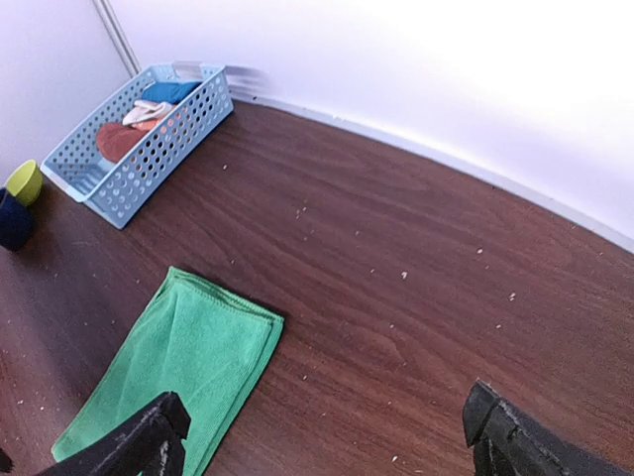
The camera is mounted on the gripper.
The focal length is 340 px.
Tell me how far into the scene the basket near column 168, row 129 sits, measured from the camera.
41.2 cm.

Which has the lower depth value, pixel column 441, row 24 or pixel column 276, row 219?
Pixel column 441, row 24.

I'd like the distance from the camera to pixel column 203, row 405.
26.8 cm.

